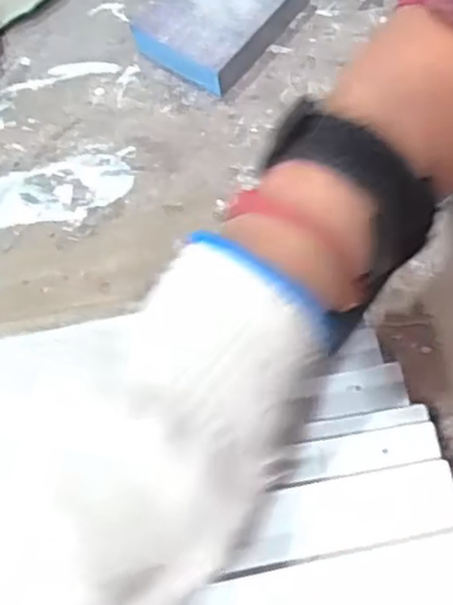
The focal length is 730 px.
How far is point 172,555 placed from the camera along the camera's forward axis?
0.204 metres

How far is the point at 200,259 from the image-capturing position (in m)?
0.234

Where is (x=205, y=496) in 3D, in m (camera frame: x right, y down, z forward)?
(-0.005, 0.050, 0.205)

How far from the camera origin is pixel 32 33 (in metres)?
0.485

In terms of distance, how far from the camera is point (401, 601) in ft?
0.737

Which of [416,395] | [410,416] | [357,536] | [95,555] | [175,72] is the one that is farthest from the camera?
[175,72]

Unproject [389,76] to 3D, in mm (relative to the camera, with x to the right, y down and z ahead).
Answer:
(55, -77, 238)

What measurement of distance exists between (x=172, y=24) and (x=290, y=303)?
0.929 ft

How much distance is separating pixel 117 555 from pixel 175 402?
3.8 cm

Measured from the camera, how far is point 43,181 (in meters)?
0.439

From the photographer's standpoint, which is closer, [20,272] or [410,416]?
[410,416]

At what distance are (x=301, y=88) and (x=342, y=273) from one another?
0.243 m

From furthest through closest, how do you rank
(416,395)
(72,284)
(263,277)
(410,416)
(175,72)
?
(175,72)
(72,284)
(416,395)
(410,416)
(263,277)

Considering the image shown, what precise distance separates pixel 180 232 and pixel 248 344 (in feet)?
0.677

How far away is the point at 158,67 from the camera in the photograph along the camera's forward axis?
18.12 inches

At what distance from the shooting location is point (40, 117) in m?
0.457

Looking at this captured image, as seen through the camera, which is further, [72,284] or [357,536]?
[72,284]

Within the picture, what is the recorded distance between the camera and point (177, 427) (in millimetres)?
206

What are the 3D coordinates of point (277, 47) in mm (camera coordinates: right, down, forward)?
(32, -164, 454)

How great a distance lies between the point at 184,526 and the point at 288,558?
0.056 m

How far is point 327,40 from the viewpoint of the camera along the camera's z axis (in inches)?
17.80

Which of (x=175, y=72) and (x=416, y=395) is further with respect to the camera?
(x=175, y=72)

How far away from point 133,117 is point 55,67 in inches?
2.68
